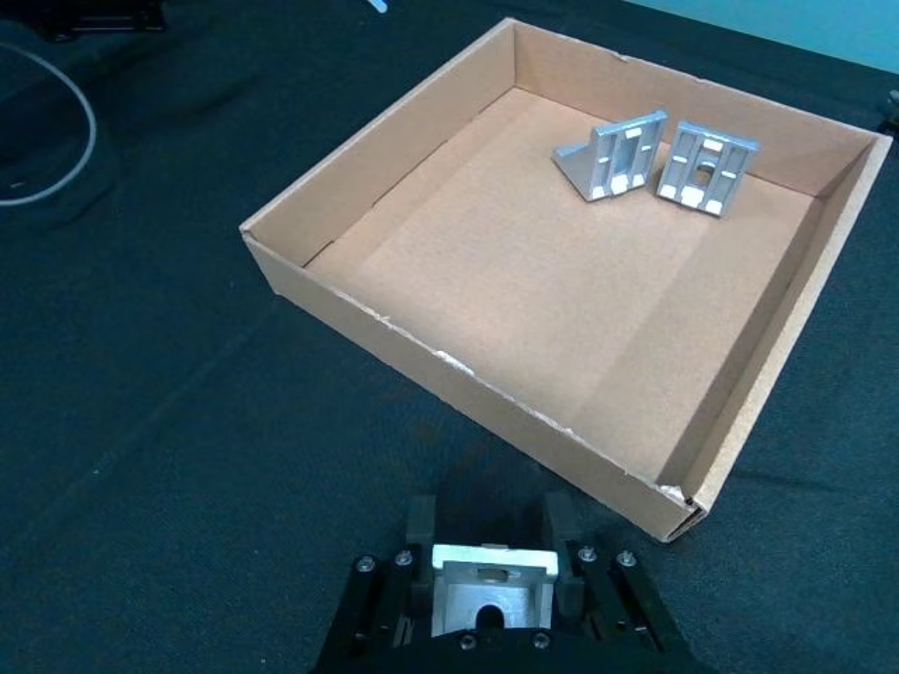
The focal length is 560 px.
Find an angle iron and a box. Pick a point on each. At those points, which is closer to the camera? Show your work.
Angle iron: at (492, 586), depth ≈ 15.8 cm
Box: at (422, 358), depth ≈ 20.4 cm
Compare the depths: 15.8 < 20.4
Closer: angle iron
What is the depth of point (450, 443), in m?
0.215
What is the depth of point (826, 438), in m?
0.208
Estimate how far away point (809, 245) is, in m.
0.253
